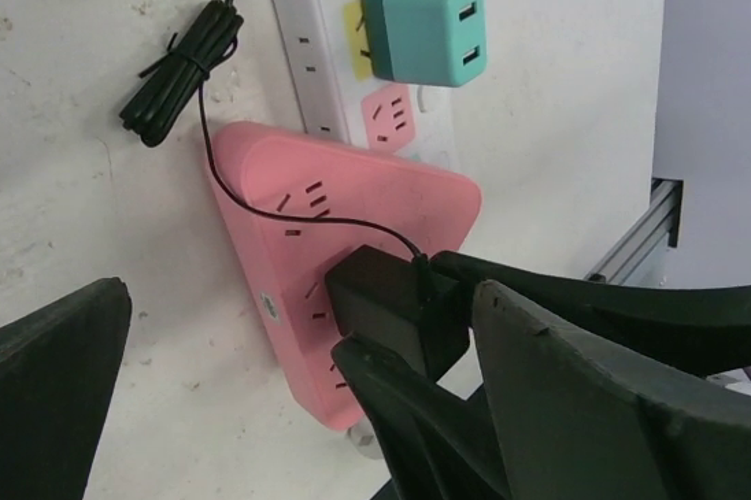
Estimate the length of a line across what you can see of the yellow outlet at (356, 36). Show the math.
Real span ≈ 3.4 cm
Edge pixels: (351, 1), (363, 80)
Span in pixels = √((363 − 351)² + (80 − 1)²) = 80 px
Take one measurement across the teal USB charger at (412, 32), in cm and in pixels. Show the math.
Real span ≈ 4.9 cm
Edge pixels: (368, 35), (486, 29)
Span in pixels = √((486 − 368)² + (35 − 29)²) = 118 px
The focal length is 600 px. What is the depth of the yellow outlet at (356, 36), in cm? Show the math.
Depth = focal length × real span ÷ span in pixels = 600 × 3.4 ÷ 80 = 25.5 cm
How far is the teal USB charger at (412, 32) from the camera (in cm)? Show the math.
Depth = focal length × real span ÷ span in pixels = 600 × 4.9 ÷ 118 = 24.9 cm
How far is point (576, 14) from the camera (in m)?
0.450
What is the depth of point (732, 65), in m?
0.610
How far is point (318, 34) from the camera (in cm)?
24.7
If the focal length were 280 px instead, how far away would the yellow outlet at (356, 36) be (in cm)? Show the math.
Depth = focal length × real span ÷ span in pixels = 280 × 3.4 ÷ 80 = 11.9 cm
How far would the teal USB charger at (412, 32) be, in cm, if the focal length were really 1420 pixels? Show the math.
Depth = focal length × real span ÷ span in pixels = 1420 × 4.9 ÷ 118 = 59.0 cm
